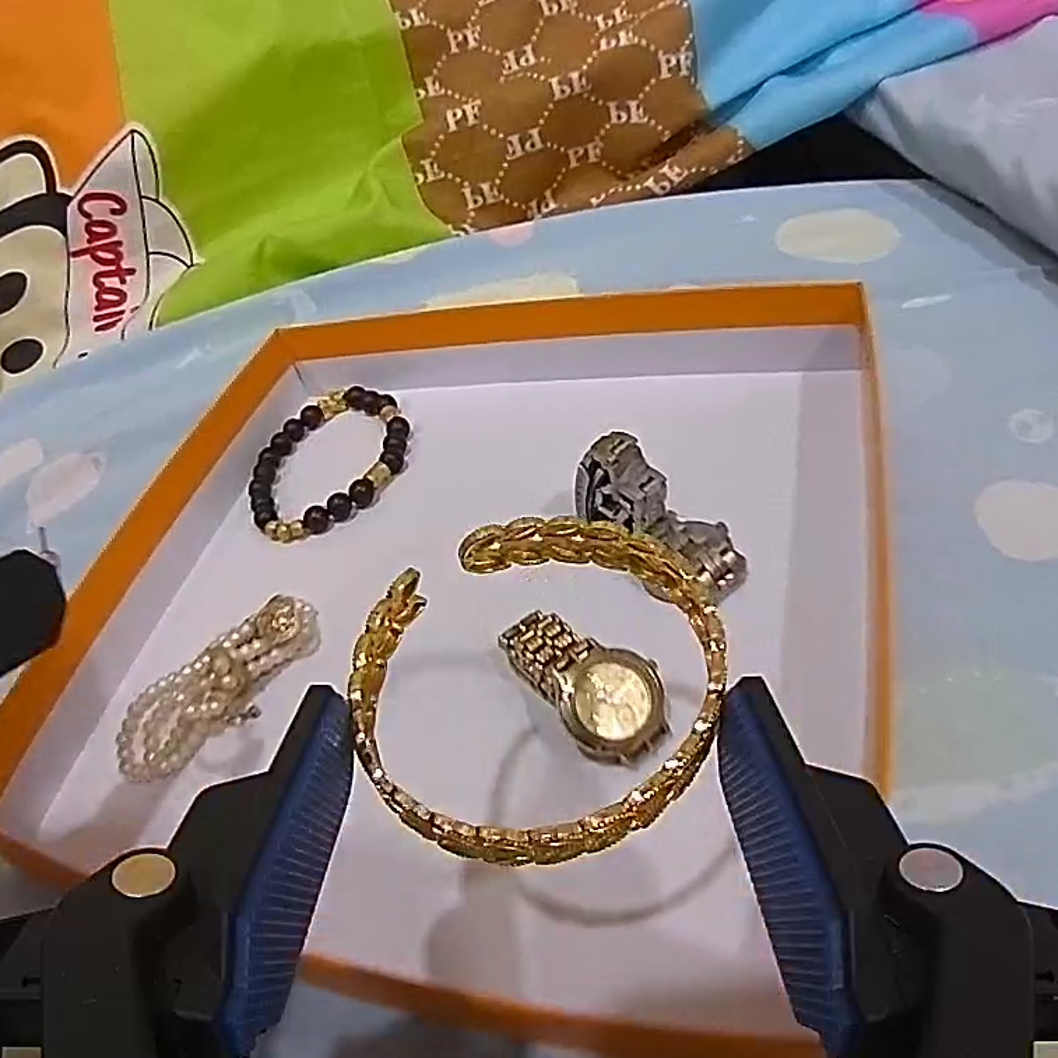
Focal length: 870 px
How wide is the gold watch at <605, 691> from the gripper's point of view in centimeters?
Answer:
It measures about 1.9 centimetres.
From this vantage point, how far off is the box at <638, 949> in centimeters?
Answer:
About 14.7 centimetres from the camera.
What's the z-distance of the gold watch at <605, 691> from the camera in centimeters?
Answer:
Its depth is about 18.1 centimetres.
